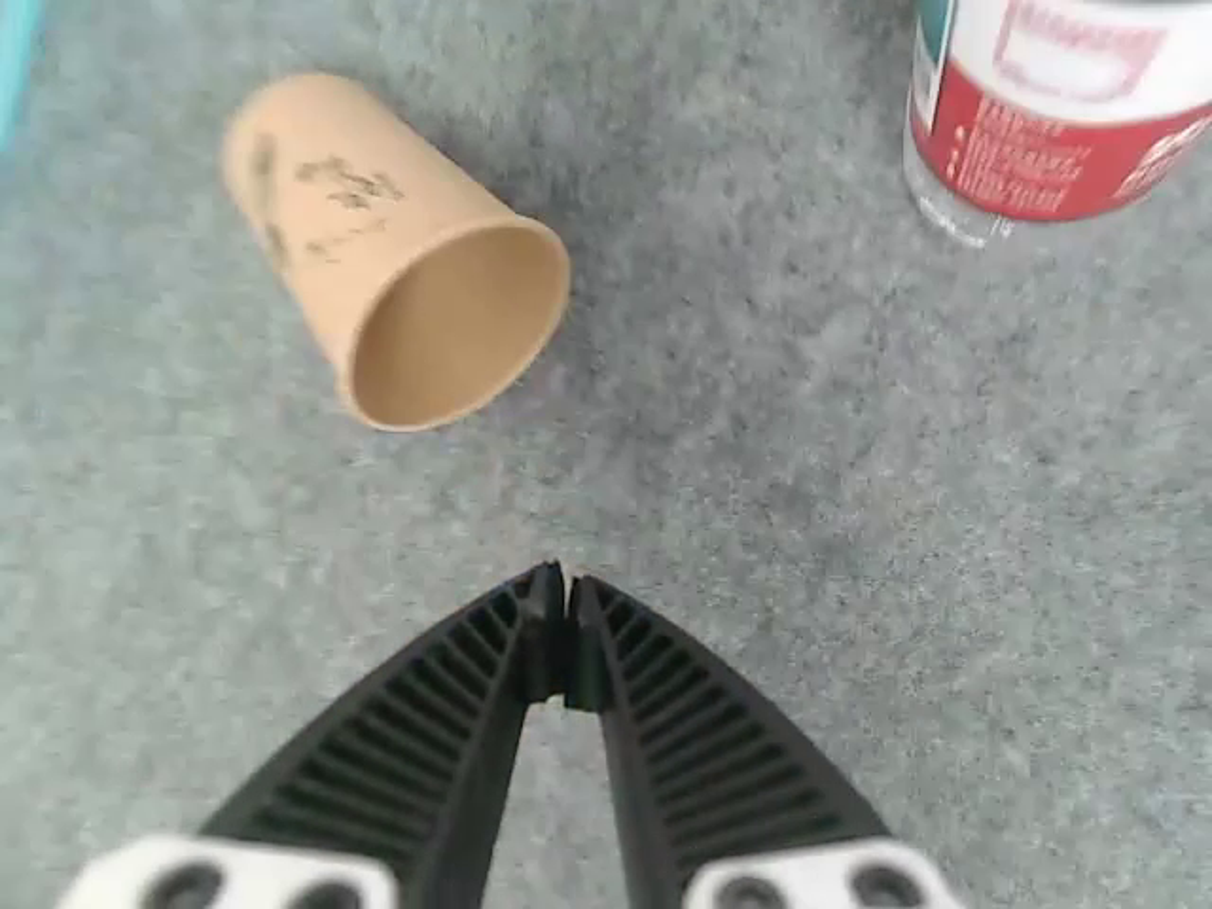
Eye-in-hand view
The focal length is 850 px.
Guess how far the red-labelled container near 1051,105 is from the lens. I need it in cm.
15.2 centimetres from the camera.

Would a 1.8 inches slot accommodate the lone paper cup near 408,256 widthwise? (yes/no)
no

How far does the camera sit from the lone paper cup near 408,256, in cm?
About 20.4 centimetres from the camera.

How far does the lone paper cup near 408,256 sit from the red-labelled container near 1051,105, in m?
roughly 0.138 metres

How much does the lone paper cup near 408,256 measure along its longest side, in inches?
Maybe 4.4 inches.

